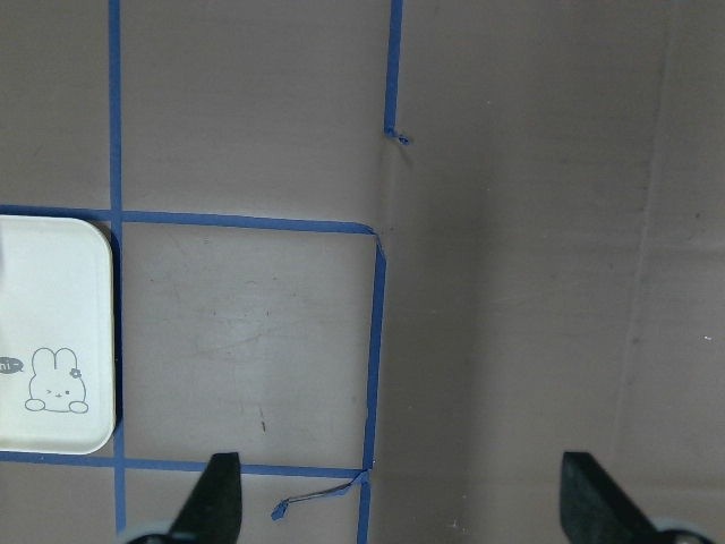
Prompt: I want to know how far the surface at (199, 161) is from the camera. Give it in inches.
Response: The depth is 18.3 inches.

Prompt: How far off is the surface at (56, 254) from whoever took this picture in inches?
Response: Approximately 18.6 inches.

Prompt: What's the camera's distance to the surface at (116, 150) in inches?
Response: Its depth is about 18.2 inches.

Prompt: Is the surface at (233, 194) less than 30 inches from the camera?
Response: yes

